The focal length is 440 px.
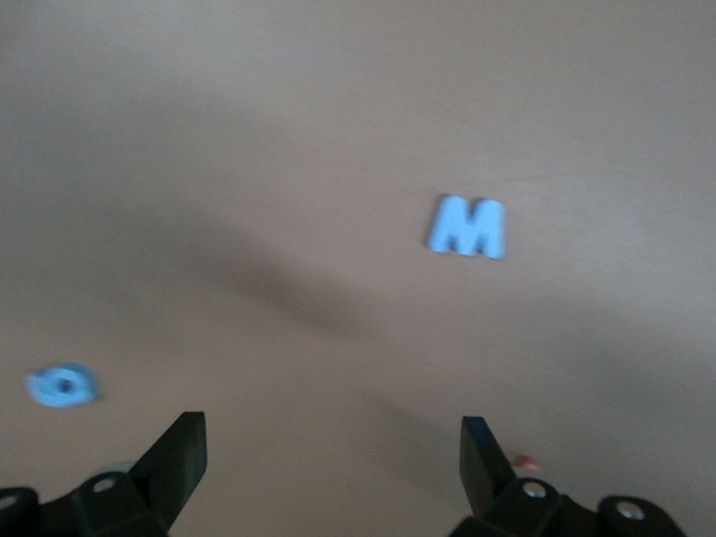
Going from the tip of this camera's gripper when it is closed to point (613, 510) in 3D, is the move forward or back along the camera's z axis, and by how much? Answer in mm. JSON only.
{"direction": "back", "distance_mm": 68}

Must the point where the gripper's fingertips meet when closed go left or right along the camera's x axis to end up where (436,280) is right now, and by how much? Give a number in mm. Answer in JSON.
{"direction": "right", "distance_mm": 53}

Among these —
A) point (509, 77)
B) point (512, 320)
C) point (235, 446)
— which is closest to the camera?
point (509, 77)

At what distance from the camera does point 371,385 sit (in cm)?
26.2

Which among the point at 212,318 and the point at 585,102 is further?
the point at 212,318

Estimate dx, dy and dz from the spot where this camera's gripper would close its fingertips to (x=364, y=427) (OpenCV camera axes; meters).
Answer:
(0.012, 0.034, 0.105)

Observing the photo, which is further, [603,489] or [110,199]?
[603,489]

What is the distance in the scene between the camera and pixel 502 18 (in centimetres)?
21.7

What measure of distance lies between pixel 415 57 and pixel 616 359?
0.681ft

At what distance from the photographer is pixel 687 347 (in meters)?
0.255

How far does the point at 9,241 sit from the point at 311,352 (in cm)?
18.4

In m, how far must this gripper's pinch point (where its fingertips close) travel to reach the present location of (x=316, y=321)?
0.097

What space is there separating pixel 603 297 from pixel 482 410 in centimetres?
9.7

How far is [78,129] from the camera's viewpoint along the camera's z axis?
232mm

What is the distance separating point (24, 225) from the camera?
0.244 meters

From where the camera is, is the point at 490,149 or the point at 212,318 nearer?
the point at 490,149

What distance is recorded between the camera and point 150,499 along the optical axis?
4.45 inches

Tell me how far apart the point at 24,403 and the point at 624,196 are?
0.377m

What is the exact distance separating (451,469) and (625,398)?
11.5cm

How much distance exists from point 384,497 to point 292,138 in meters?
0.229

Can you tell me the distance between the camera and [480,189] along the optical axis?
0.774ft

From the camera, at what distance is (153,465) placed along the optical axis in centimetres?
11.6

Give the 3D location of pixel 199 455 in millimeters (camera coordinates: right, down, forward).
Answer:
(-55, 62, 146)

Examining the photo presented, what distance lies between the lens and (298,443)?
0.272 metres

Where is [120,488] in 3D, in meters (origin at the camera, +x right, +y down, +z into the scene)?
(-0.059, 0.052, 0.105)

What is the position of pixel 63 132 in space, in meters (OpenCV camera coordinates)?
(-0.161, -0.076, 0.232)

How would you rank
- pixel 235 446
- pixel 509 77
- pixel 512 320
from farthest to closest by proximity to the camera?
pixel 235 446
pixel 512 320
pixel 509 77
